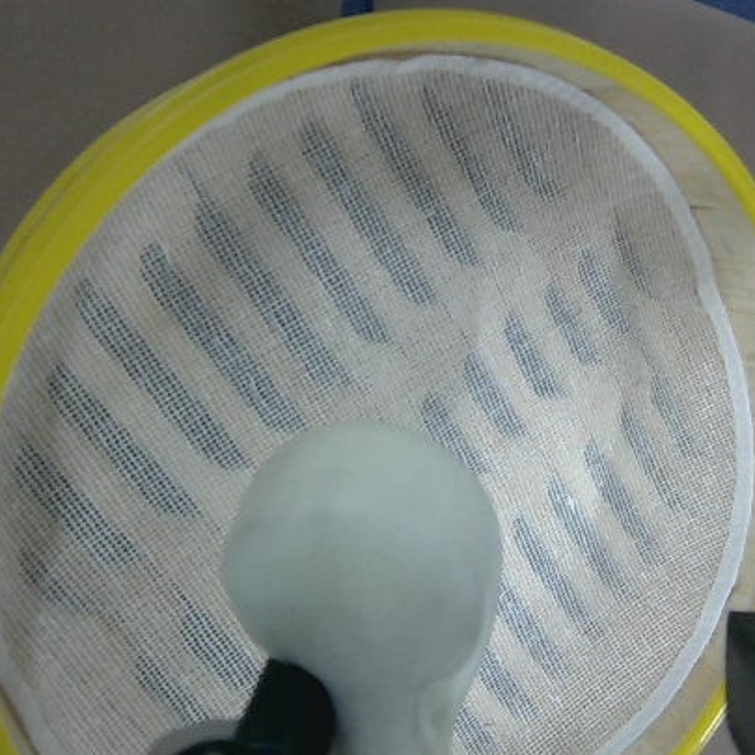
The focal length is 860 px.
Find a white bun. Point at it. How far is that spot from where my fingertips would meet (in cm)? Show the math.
Where the fingertips would meet: pixel (523, 656), depth ~ 16.0 cm
White bun: pixel (370, 595), depth ~ 16.8 cm
Forward = object depth - fingertip depth = 16.8 - 16.0 = 0.8 cm
Right of the fingertips ~ -2.9 cm
Down from the fingertips ~ -0.9 cm
Distance = sqrt(forward**2 + right**2 + down**2) = sqrt(0.8**2 + (-2.9)**2 + (-0.9)**2) = 3.1 cm
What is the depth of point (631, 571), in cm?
27.6
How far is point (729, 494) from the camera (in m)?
0.272
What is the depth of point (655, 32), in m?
0.274
